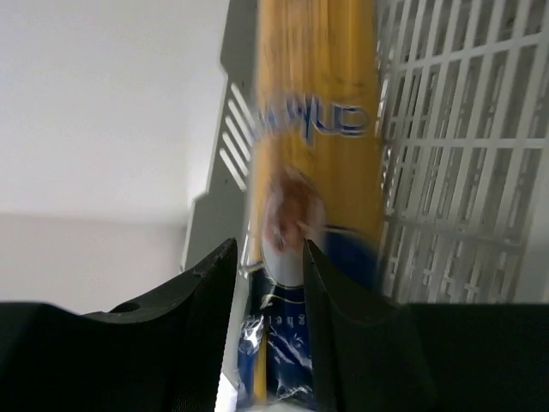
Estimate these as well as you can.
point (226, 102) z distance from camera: 270 millimeters
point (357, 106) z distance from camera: 177 millimeters
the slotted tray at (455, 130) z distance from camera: 147 millimeters
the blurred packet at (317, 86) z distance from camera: 181 millimeters
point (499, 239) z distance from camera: 128 millimeters
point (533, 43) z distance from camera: 127 millimeters
